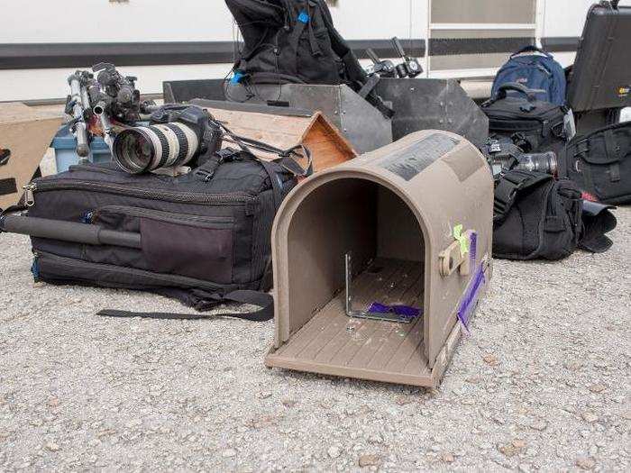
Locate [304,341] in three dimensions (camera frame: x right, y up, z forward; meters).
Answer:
(-0.04, -0.38, 2.46)

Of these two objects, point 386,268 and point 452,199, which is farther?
point 386,268

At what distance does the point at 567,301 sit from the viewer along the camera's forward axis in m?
3.04

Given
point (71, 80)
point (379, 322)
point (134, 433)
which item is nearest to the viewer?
point (134, 433)

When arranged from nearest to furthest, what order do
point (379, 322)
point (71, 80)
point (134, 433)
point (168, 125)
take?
point (134, 433)
point (379, 322)
point (168, 125)
point (71, 80)

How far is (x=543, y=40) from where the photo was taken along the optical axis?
816 cm

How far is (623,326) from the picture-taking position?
274 centimetres

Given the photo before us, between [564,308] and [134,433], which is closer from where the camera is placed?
[134,433]

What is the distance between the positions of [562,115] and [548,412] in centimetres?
388

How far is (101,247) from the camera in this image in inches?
124

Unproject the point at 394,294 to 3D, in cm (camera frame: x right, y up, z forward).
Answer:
(34, -25, 292)

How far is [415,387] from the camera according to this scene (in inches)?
88.6

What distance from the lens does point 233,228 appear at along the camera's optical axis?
9.43 feet

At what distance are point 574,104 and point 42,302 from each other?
214 inches

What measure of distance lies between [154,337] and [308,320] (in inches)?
24.8

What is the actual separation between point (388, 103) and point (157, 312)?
8.72ft

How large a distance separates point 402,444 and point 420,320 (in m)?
0.73

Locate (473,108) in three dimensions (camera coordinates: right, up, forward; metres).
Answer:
(1.14, 0.92, 4.94)

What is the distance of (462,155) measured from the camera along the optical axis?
2.80m

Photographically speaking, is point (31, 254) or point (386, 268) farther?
point (31, 254)

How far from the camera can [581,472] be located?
5.93 ft

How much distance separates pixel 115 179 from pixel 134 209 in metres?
0.20

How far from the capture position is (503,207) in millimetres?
3535
